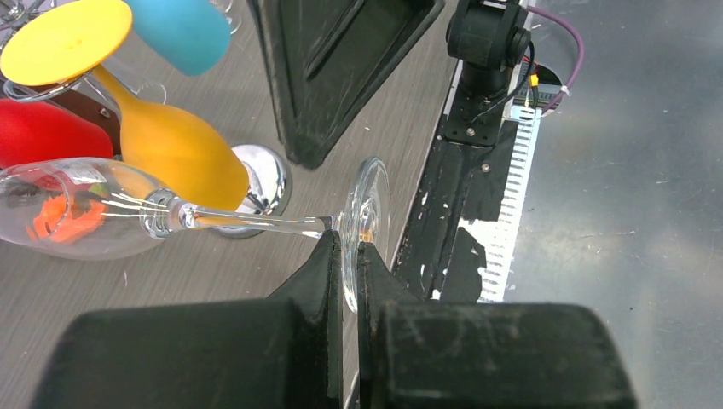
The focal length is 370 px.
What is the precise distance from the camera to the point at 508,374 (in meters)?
0.031

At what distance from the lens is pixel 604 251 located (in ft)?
1.373

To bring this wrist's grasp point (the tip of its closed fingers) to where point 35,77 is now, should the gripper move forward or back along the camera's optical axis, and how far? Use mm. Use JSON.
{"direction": "forward", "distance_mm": 41}

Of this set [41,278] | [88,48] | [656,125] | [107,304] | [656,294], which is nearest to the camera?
[88,48]

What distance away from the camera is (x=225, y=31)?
15.90 inches

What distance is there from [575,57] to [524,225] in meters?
0.265

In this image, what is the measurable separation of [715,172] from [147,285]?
0.746 metres

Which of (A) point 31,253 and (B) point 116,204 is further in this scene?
(A) point 31,253

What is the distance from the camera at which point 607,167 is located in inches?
17.80

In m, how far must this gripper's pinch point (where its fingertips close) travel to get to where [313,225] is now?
0.025

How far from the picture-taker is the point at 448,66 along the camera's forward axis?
559 mm

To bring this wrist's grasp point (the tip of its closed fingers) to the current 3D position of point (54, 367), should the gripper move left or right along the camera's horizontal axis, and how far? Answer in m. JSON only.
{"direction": "left", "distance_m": 0.023}

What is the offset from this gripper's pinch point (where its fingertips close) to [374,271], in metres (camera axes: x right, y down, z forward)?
(0.007, 0.001, -0.042)

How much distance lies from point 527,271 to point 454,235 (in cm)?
9.3

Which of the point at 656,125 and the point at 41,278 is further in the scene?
the point at 41,278

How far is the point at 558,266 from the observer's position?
0.424 m

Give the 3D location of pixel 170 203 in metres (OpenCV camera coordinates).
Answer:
(-0.098, -0.001, 0.188)

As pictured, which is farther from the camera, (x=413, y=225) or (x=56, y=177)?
(x=413, y=225)

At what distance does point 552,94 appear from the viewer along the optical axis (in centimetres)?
50.3

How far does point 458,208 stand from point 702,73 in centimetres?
35.9

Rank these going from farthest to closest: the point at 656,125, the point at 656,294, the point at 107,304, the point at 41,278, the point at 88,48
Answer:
the point at 41,278 > the point at 107,304 > the point at 656,125 > the point at 656,294 > the point at 88,48

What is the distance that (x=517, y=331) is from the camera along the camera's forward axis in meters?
0.033

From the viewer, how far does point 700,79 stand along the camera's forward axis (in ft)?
1.532

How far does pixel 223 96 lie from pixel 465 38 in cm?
41.8

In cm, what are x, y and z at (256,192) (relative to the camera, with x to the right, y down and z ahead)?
(-15.1, -1.8, 52.9)

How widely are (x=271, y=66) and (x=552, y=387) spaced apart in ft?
0.434

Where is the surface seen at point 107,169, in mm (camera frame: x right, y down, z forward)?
(-126, -18, 181)
